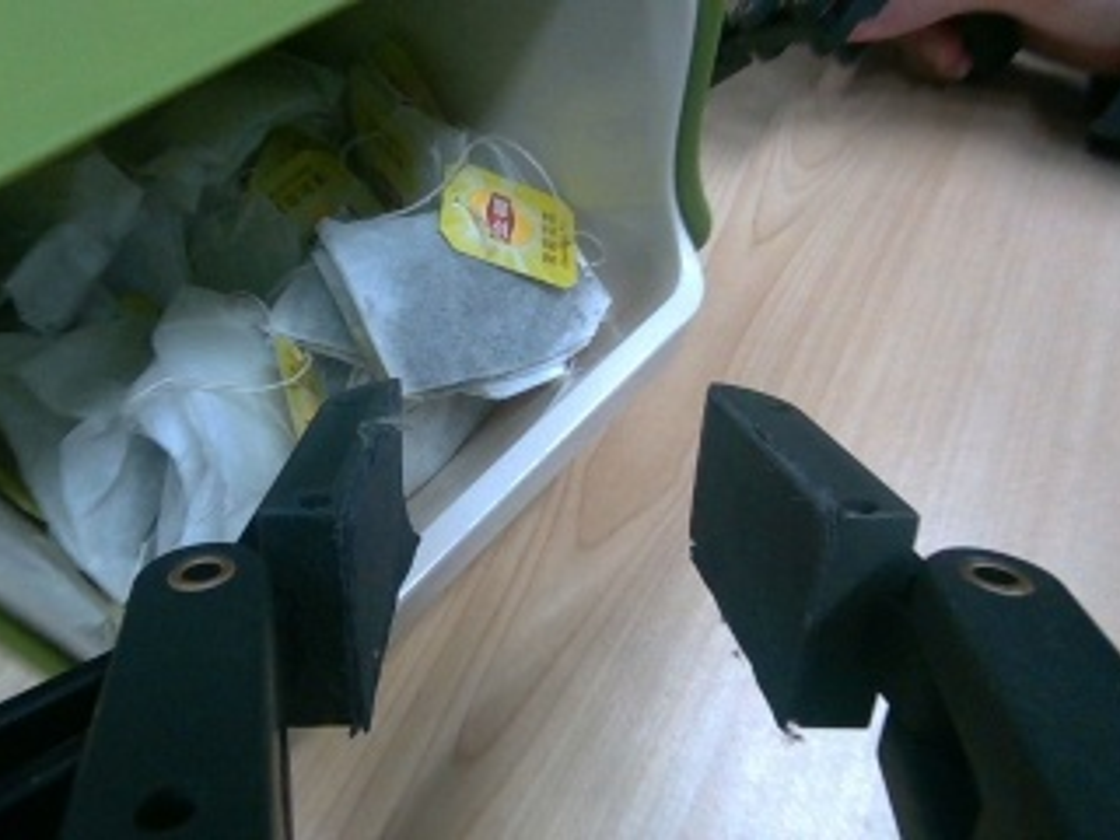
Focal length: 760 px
How long does the shiny yellow paper tag at pixel (505, 222) measure from end to end?
[A] 1.4 cm
[B] 3.0 cm
[B] 3.0 cm
Give me the depth of the shiny yellow paper tag at pixel (505, 222).
[A] 16.3 cm
[B] 4.5 cm
[C] 8.5 cm
[D] 31.1 cm
[A] 16.3 cm
